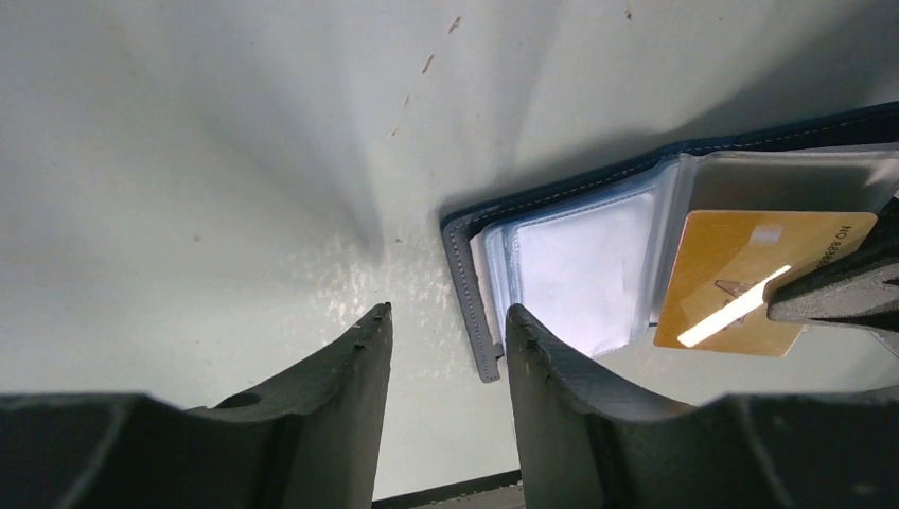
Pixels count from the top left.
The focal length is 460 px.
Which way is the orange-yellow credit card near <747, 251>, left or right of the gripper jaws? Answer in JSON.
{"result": "right"}

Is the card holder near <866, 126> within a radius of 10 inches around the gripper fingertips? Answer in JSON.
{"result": true}

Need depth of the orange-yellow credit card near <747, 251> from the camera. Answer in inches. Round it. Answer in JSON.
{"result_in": 6}

